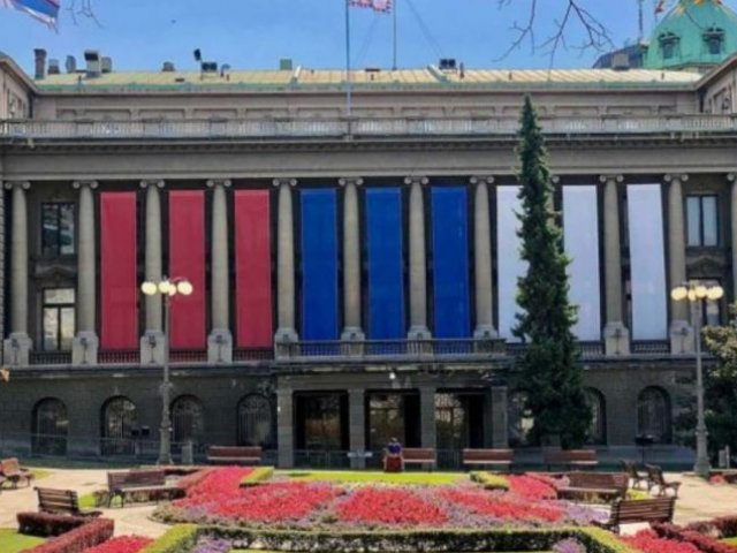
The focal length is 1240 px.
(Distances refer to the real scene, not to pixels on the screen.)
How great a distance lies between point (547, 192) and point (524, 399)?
11.5 meters

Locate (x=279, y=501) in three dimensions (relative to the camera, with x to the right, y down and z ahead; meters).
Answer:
(-2.34, 5.91, 32.61)

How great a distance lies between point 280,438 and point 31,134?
23.7m

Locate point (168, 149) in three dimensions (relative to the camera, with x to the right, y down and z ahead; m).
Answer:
(-11.60, -7.39, 72.04)

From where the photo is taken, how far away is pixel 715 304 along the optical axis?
238 ft

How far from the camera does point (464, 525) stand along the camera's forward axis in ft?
97.0

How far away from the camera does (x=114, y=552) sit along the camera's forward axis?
25.4m

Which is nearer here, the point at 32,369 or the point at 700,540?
the point at 700,540

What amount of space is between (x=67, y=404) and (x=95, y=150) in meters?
14.7

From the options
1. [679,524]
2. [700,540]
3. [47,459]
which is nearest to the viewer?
[700,540]

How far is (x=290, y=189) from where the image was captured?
72531mm

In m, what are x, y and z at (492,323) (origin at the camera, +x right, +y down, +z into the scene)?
(7.15, 2.69, 71.80)

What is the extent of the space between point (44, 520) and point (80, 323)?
131ft

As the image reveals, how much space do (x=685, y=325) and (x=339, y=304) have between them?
65.1ft

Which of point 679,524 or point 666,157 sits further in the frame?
point 666,157

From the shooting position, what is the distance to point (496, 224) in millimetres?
72370

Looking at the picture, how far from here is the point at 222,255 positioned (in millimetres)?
71440

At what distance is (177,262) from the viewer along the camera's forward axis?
71.2m

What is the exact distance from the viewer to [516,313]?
6769 centimetres

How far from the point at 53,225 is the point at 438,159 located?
74.8 ft

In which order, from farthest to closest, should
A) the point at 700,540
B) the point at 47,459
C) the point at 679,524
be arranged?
the point at 47,459, the point at 679,524, the point at 700,540

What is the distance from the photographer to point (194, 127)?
238 ft
